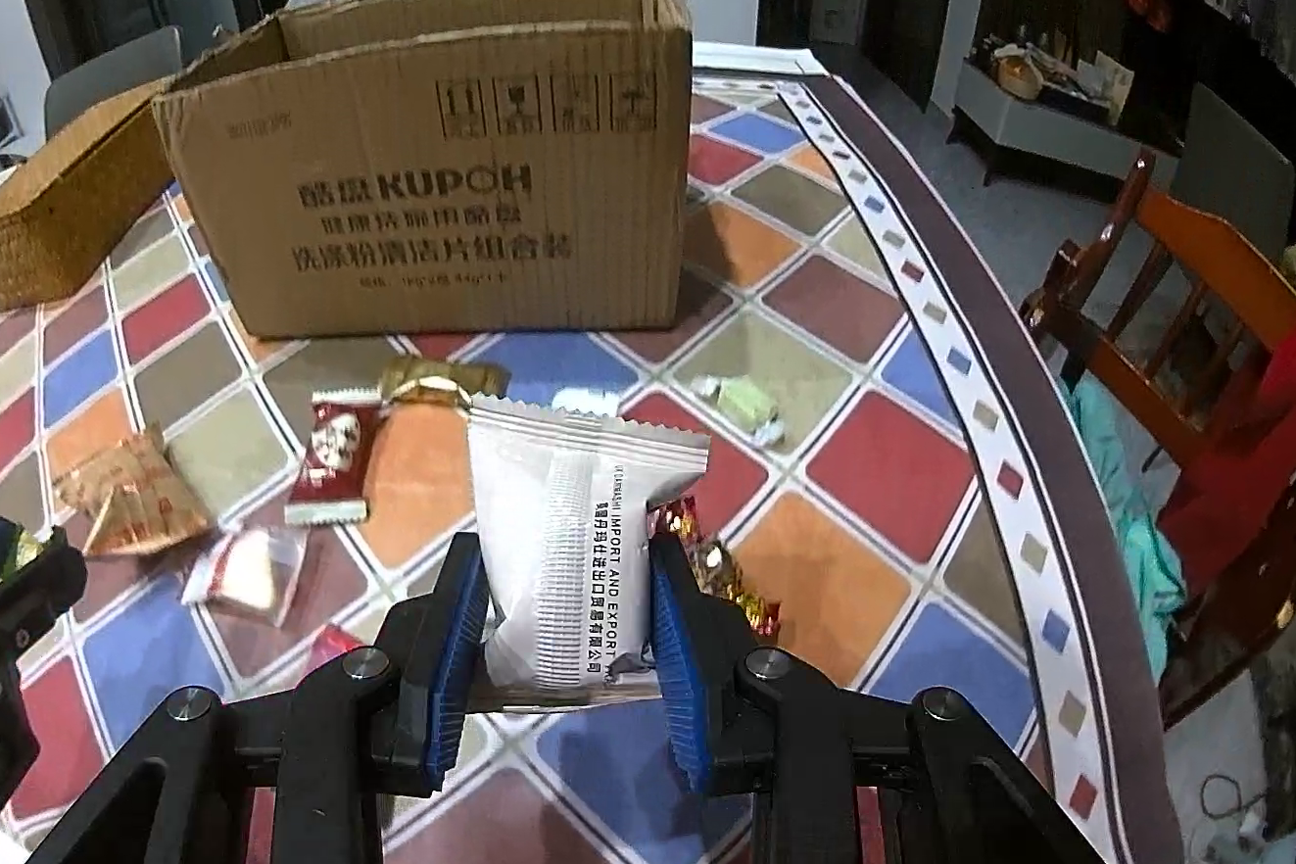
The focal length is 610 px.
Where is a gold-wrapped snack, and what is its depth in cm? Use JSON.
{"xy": [410, 377], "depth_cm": 27.3}
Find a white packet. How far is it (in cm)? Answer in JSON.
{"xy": [563, 488], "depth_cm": 10.4}
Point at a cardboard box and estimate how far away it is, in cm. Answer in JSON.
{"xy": [470, 156], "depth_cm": 22.2}
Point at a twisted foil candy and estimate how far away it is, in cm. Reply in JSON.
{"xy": [715, 571], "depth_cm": 19.1}
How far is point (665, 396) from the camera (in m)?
0.269
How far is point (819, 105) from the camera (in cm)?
49.1
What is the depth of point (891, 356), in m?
0.277
